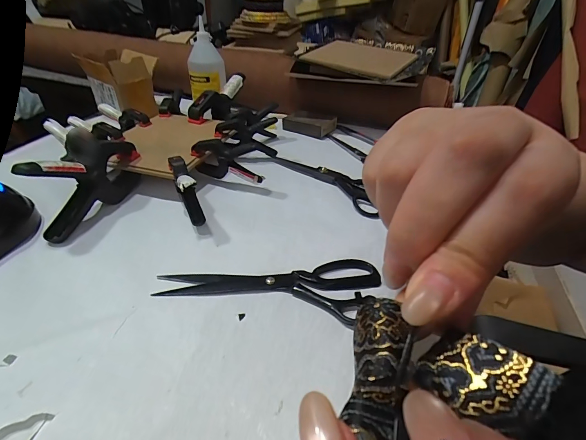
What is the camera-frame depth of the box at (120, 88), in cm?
70.8
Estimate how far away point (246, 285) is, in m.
0.353
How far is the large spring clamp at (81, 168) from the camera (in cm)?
42.7
